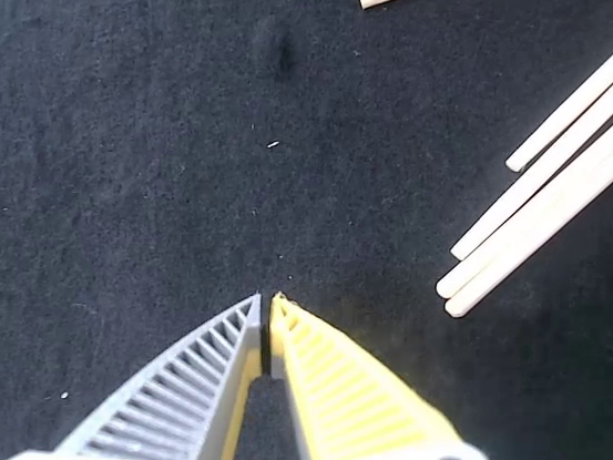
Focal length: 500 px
the surface at x=334, y=355 camera depth: 10.8 cm
the surface at x=82, y=180 camera depth: 19.2 cm
the surface at x=506, y=248 or the surface at x=205, y=113 in front: the surface at x=506, y=248
farther item, the surface at x=507, y=351 vs the surface at x=465, y=75: the surface at x=465, y=75
the surface at x=164, y=210 camera depth: 17.9 cm
